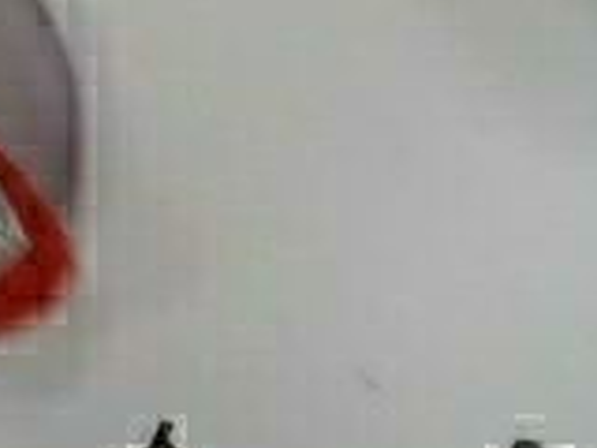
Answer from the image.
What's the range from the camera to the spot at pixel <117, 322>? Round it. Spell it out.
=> fifty-five centimetres
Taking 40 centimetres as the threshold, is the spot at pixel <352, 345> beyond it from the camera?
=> yes
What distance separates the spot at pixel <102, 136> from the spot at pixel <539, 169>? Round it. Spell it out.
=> twenty-two centimetres
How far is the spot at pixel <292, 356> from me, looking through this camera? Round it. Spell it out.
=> fifty-seven centimetres
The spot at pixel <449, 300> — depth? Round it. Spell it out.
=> fifty-nine centimetres
